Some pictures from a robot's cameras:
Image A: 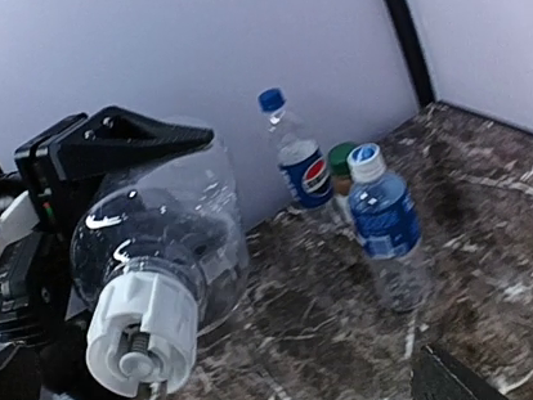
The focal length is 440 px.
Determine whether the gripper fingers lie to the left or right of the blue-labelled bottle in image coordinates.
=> left
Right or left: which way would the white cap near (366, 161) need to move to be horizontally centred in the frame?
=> left
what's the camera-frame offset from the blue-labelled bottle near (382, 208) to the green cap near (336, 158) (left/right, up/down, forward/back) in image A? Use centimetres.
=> 2.3 to the left; 4.6 up; 8.8 forward
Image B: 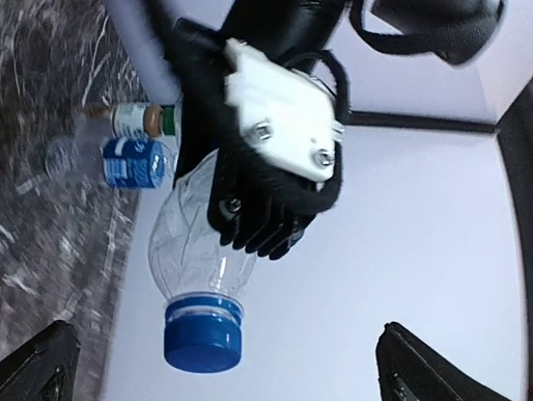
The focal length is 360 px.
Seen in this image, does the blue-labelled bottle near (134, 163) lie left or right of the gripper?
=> left
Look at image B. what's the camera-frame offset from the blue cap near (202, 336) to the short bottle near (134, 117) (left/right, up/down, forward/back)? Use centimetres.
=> 12.0 to the left; 12.7 up; 36.8 forward
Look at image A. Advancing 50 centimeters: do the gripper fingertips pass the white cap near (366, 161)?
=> Yes.
